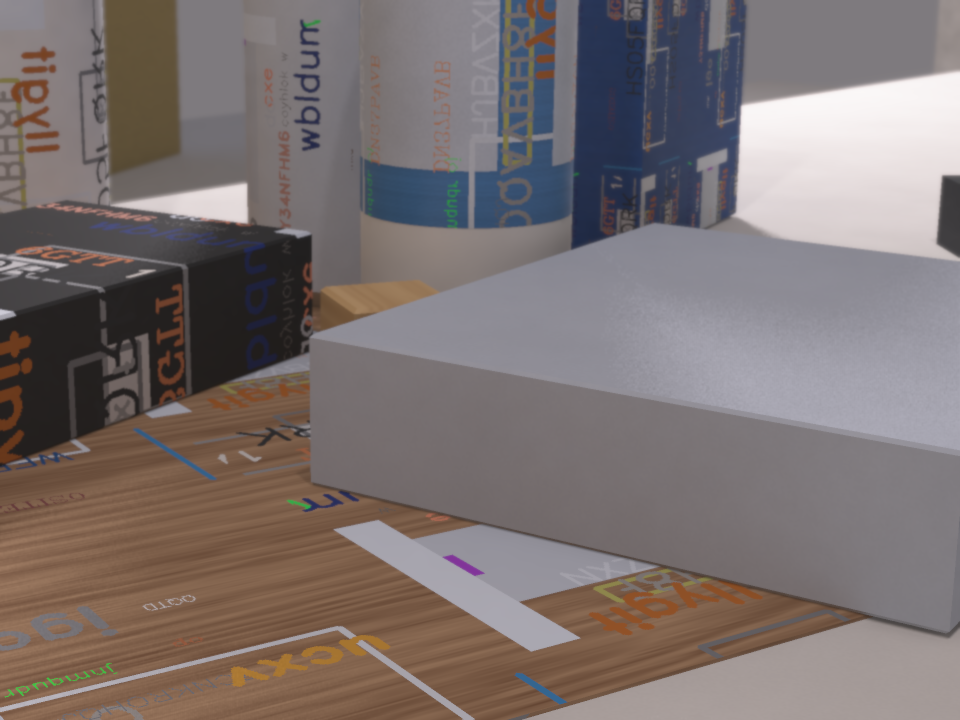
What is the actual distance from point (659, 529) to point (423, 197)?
0.517 ft

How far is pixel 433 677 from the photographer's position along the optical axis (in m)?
0.302

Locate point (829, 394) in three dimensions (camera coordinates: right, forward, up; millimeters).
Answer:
(68, 347, -7)

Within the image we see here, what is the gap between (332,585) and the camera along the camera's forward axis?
1.116 ft

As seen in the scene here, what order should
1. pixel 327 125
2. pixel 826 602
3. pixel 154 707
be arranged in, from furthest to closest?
pixel 327 125 > pixel 826 602 > pixel 154 707

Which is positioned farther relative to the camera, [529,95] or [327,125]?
[327,125]

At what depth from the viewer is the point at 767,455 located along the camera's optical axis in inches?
13.12

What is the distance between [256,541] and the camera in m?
0.362

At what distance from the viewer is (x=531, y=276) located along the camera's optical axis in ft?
1.464

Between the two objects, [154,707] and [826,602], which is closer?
[154,707]

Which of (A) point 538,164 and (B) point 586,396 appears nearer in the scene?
(B) point 586,396

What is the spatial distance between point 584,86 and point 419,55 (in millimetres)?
173

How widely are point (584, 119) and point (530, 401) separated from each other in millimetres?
293

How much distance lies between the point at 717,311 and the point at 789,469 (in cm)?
8.7

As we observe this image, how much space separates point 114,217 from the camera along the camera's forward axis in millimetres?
514

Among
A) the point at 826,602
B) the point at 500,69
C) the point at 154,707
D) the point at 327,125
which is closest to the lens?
the point at 154,707

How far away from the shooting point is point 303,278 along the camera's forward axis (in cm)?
49.8

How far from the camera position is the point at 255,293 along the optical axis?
48.0cm

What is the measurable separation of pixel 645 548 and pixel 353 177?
22.3cm

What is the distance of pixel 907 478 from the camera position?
0.319 meters

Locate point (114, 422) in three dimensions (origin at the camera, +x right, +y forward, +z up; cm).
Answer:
(-8.9, 43.7, -1.5)

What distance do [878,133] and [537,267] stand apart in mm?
567

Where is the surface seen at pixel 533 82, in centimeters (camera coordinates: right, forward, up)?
(1.4, 47.3, 7.3)
